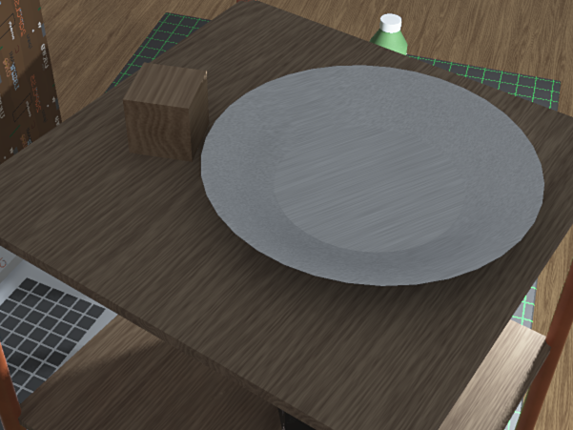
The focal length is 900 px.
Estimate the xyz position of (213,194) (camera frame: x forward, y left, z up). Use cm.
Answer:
(51.7, 4.2, 1.2)

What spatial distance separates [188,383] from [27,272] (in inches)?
17.49

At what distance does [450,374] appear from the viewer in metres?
0.46

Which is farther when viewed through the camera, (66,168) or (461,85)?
(461,85)

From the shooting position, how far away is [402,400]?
44.3cm

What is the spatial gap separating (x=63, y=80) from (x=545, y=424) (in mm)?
1553

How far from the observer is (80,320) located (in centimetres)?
102.7

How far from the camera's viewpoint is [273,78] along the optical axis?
2.115 feet

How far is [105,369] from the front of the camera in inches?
28.27

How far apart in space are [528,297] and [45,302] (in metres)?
0.57

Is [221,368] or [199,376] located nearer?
[221,368]

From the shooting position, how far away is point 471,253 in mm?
494

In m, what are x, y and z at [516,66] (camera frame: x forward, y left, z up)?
(2.575, -0.658, 0.426)

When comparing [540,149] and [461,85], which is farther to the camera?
[461,85]

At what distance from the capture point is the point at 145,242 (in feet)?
1.71

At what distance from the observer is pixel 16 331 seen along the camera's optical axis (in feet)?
3.33

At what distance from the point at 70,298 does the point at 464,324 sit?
2.197 feet
